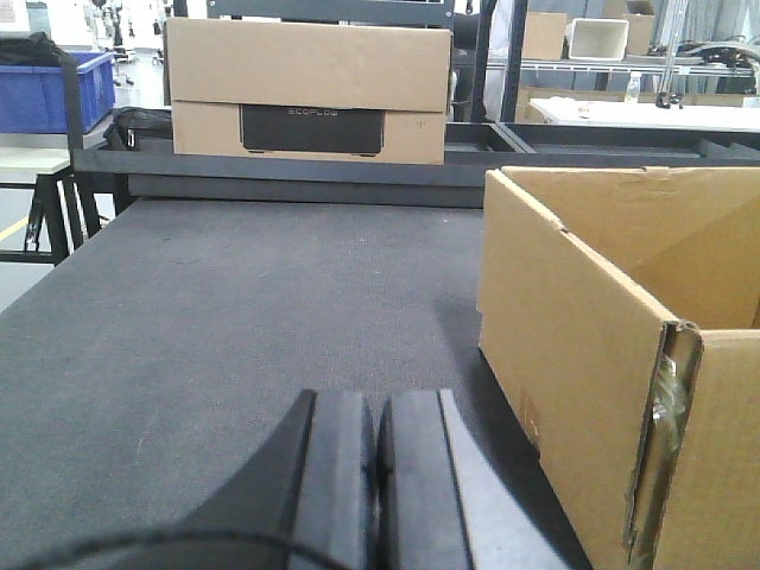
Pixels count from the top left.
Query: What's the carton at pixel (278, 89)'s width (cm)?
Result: 21.0cm
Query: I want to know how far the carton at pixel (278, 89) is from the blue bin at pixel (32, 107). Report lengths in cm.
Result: 76.1cm
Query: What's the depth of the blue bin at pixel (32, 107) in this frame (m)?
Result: 1.370m
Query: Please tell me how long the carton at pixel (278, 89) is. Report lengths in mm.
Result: 448mm
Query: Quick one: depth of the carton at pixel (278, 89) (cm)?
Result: 95.2cm
